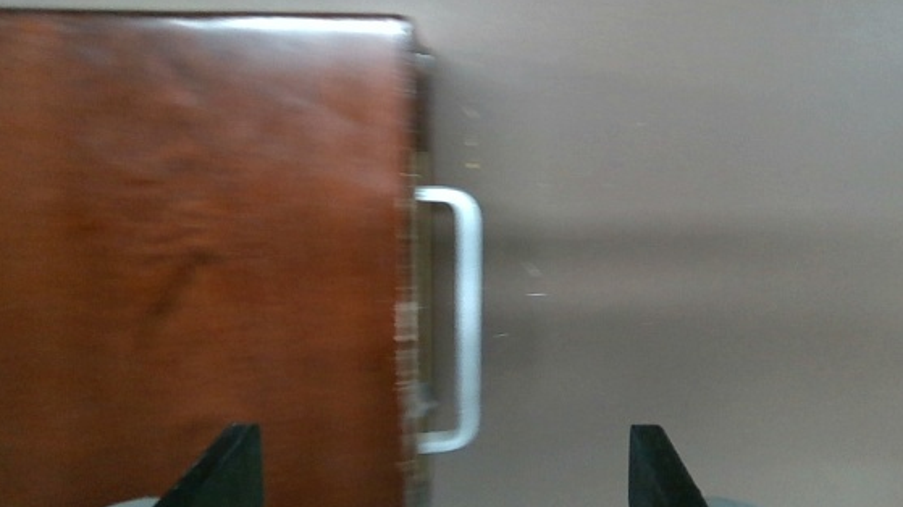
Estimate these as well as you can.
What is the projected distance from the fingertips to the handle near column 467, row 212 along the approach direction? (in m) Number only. 0.255
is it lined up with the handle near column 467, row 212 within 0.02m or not No
